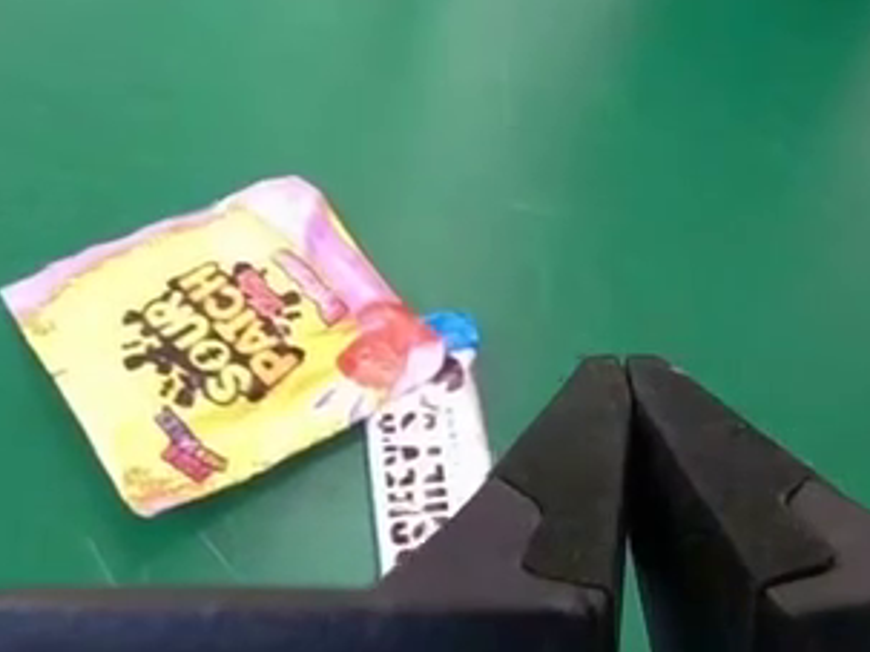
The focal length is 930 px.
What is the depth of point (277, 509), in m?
0.209
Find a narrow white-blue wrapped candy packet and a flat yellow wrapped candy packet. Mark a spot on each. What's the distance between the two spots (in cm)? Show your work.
Narrow white-blue wrapped candy packet: pixel (420, 469), depth ≈ 21.7 cm
Flat yellow wrapped candy packet: pixel (211, 340), depth ≈ 21.8 cm
Gap across the image ≈ 5.8 cm
Depth gap = 21.8 − 21.7 = 0.1 cm
Straight-line distance = √(gap across the image² + depth gap²) = √(5.8² + 0.1²) = 5.8 cm
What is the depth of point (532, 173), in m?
0.289
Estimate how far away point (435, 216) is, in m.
0.270
